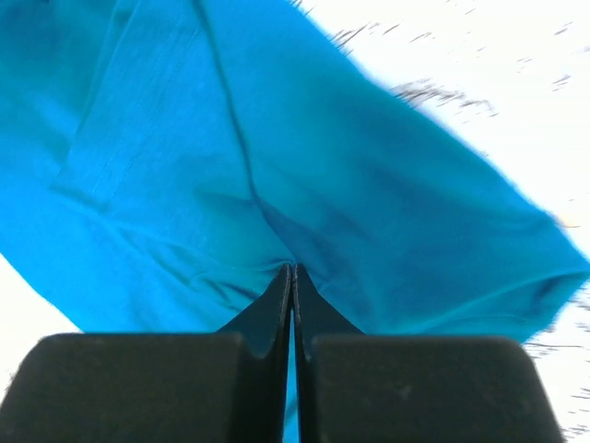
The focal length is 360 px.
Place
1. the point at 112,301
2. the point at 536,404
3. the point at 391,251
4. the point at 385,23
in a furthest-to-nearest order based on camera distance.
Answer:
the point at 112,301, the point at 391,251, the point at 385,23, the point at 536,404

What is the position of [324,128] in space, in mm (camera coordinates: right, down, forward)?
(12, -39, 147)

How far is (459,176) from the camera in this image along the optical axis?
0.140 meters

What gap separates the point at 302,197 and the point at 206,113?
5.5 cm

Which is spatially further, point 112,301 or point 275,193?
point 112,301

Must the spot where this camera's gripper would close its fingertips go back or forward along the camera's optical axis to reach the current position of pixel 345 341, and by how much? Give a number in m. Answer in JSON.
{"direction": "back", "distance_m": 0.116}

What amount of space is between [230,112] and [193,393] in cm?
13.7

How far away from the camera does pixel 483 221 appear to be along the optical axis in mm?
142

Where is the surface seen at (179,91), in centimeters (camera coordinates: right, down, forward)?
(-4.9, -5.7, 15.3)

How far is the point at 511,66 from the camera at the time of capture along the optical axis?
0.429 feet

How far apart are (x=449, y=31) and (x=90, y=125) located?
0.156 meters

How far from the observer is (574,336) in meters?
0.156

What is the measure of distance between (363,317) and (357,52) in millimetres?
113

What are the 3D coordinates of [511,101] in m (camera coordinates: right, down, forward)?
(0.081, -0.047, 0.134)

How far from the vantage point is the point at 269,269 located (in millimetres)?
168

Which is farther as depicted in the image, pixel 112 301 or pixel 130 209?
pixel 112 301

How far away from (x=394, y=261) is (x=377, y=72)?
7.8 cm

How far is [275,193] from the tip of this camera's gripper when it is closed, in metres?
0.035

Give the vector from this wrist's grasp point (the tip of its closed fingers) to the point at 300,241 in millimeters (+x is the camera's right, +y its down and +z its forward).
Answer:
(3, -12, 14)

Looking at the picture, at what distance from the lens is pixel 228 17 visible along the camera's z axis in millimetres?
140

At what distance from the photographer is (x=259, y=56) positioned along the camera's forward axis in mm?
143

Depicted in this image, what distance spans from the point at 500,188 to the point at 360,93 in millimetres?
65

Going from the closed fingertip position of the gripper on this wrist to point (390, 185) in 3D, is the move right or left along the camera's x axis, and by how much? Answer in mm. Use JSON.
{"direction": "right", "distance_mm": 40}

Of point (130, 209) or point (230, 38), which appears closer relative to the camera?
point (230, 38)

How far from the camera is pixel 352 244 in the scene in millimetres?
159

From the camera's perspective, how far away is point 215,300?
181 mm

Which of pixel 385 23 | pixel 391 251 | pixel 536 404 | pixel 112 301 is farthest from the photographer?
pixel 112 301
